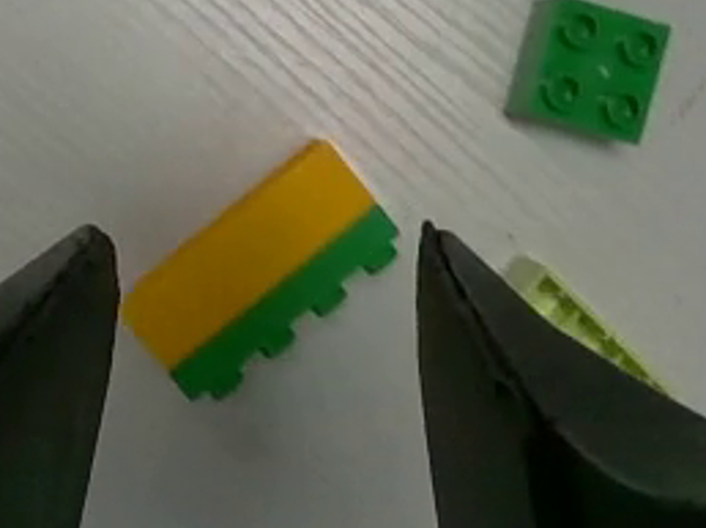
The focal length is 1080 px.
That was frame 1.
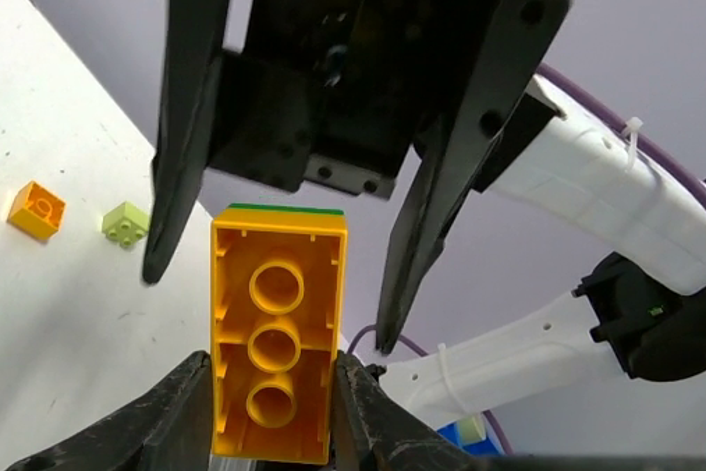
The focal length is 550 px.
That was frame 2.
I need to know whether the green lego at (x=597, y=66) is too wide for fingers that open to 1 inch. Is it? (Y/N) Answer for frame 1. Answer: Y.
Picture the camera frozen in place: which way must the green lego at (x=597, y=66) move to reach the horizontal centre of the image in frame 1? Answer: Left.
